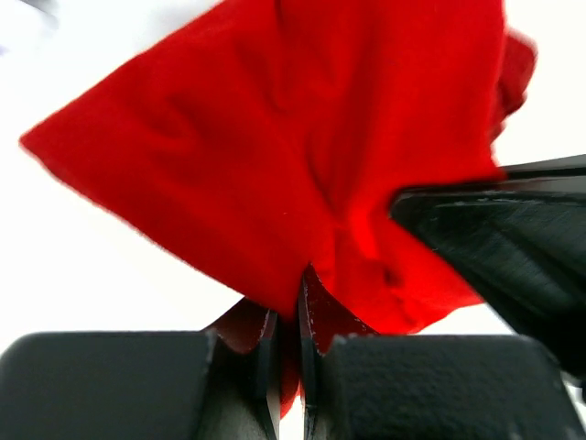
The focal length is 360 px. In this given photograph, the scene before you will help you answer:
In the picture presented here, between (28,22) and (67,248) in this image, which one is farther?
(67,248)

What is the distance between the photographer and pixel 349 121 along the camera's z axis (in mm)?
140

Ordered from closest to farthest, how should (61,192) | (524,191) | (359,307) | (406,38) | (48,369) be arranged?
1. (48,369)
2. (524,191)
3. (406,38)
4. (359,307)
5. (61,192)

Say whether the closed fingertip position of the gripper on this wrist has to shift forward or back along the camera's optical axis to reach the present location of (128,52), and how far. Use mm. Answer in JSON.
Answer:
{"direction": "forward", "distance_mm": 68}

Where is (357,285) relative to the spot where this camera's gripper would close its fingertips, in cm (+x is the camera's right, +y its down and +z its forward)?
(3.4, 1.1, 2.3)

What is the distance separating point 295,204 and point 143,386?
4.07 inches

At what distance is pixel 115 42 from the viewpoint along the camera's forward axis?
0.215 meters

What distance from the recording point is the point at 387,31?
13.1 cm

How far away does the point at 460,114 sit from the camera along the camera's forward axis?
0.460 ft

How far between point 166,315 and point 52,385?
0.810 feet

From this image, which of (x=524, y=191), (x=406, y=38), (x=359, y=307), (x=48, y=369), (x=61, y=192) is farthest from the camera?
(x=61, y=192)

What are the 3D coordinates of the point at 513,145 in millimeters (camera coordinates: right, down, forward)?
(163, -59, 259)

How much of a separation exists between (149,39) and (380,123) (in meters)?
0.160

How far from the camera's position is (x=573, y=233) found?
0.098m

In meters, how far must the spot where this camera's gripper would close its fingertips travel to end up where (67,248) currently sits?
0.176

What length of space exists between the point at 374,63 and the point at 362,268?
3.46 inches

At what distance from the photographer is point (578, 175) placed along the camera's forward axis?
0.350 feet

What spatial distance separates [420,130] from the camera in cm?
14.2

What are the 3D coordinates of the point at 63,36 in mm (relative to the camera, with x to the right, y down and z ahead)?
(-132, -112, 213)

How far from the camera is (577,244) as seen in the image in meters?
0.099

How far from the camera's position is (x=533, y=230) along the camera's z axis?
4.13 inches

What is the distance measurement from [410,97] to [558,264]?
3.00 inches

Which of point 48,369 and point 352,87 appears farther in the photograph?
point 352,87

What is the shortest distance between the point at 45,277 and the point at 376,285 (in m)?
0.223

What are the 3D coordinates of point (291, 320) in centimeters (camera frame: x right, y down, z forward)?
(0.1, 2.7, 10.4)

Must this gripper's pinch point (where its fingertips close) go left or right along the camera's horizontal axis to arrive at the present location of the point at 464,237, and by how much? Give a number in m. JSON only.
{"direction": "right", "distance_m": 0.061}

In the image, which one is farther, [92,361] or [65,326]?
[65,326]
